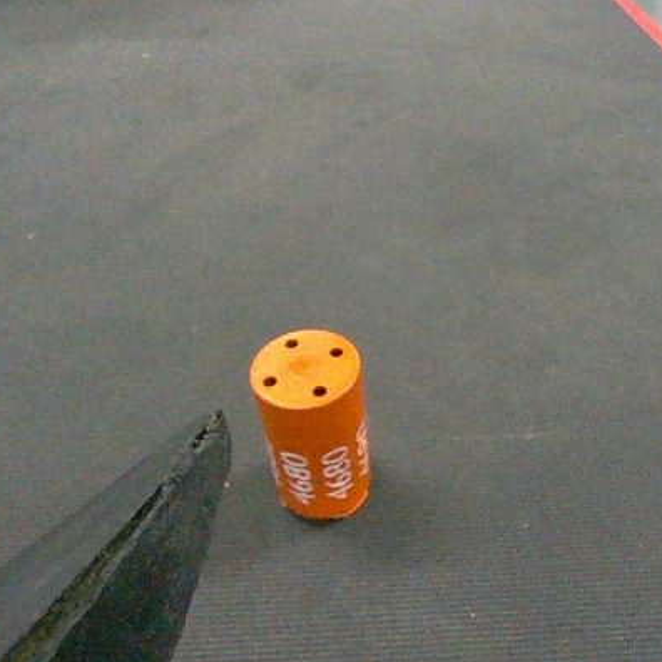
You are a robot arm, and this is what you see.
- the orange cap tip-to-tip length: 3.5 inches
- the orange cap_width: 1.7 inches
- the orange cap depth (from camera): 10.4 inches
